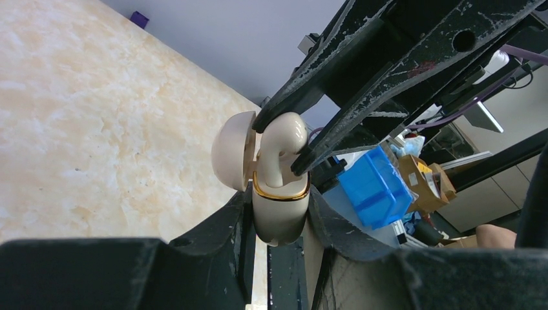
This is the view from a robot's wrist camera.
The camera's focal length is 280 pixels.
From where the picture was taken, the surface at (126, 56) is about 50.7cm away.
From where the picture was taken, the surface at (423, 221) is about 288.7cm away.
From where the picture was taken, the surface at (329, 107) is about 81.9cm away.
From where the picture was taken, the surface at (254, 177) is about 10.4cm away.
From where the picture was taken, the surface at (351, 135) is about 14.0cm away.
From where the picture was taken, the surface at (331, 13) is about 64.9cm away.
